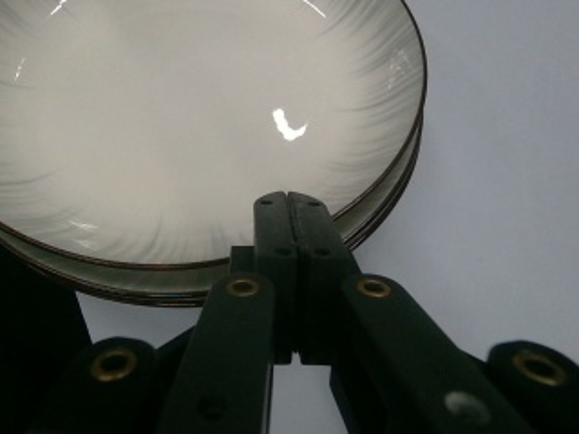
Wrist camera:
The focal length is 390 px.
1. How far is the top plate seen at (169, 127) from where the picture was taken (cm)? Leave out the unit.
17.5
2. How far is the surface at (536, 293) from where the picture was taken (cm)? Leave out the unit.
15.7
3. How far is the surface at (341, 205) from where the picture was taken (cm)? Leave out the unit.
15.0
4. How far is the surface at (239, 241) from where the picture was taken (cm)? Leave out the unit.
15.2
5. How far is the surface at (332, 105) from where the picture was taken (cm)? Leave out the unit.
18.4
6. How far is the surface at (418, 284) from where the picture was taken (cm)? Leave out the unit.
15.5
